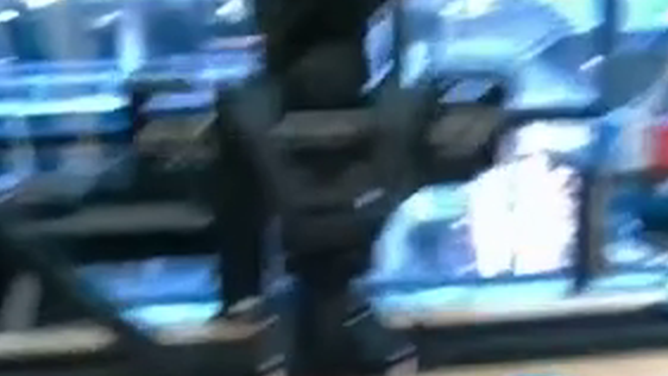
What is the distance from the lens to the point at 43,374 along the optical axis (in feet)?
2.01

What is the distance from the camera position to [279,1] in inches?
14.23

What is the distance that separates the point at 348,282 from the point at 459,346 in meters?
0.12

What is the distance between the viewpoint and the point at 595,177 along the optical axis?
8.070 feet

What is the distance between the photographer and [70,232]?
102.2 cm

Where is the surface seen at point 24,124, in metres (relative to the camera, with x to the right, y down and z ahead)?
(-1.307, -0.259, 3.316)

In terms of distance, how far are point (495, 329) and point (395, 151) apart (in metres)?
0.38

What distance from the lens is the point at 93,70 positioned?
10.841 feet

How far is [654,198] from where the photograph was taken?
2857 mm

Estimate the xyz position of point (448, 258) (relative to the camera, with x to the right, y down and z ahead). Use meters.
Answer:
(0.527, 0.330, 3.547)

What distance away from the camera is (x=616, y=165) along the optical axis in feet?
7.73

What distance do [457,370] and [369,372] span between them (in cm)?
7.5

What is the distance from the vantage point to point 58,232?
40.40 inches

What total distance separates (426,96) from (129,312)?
0.36 meters

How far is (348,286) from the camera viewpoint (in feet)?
2.07

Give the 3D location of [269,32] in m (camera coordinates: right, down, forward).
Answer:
(-0.030, -0.072, 0.374)
